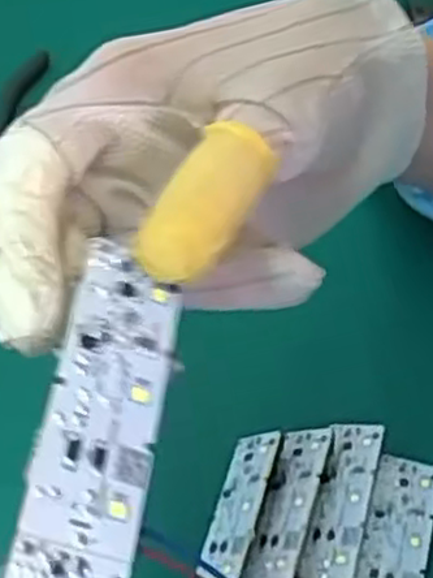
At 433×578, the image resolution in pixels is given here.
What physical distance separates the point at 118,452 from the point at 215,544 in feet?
0.557

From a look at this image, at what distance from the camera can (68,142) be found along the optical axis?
205 mm

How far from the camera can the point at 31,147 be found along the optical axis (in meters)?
0.203

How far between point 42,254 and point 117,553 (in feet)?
0.209

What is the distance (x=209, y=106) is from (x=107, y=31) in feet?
1.686

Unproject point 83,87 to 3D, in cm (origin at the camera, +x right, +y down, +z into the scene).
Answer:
(-3.3, -5.0, 21.1)

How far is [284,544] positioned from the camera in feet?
1.088

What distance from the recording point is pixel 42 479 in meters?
0.172

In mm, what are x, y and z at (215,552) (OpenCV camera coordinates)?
(-1, 96, 335)

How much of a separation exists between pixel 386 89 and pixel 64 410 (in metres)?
0.129

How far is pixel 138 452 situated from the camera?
0.184m

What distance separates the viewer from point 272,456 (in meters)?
0.349

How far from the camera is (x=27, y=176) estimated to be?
0.199m

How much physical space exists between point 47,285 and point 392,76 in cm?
11.6

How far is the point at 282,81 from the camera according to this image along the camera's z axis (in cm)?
20.8

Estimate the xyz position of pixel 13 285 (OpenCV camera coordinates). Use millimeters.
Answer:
(-44, -1, 188)

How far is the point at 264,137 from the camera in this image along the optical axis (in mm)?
200

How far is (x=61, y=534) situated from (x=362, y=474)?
0.199 meters
